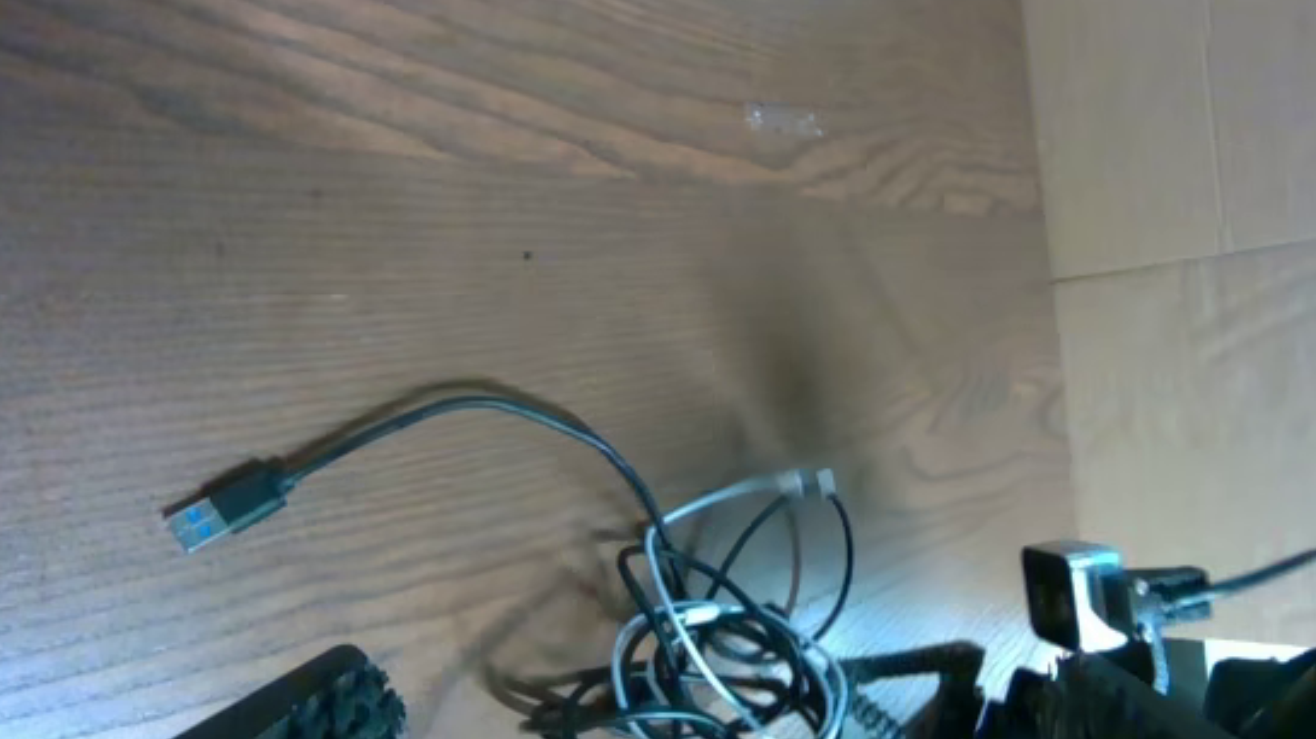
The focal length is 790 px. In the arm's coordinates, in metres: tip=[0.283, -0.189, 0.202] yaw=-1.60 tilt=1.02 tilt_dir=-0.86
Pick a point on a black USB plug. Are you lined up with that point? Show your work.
Black USB plug: at (242, 496)
Where the gripper would land if lowered straight down: (159, 601)
Error right in the image: about 0.018 m
Error up in the image: about 0.032 m
Image right, in the arm's axes = (cos(yaw), sin(yaw)) = (cos(-1.60), sin(-1.60)) = (-0.029, -1.000)
Image up, in the arm's axes = (-sin(yaw), cos(yaw)) = (1.000, -0.029)
Move = error right * image right + error up * image up = 0.018 * (-0.029, -1.000) + 0.032 * (1.000, -0.029) = (0.031, -0.019) m
Goal = tip + move = (0.283, -0.189) + (0.031, -0.019) = (0.314, -0.208) m
Length of the move = sqrt(0.031^2 + (-0.019)^2) = 0.036 m
Lined up (within 0.02 m)? 0.036 >= 0.02, so no
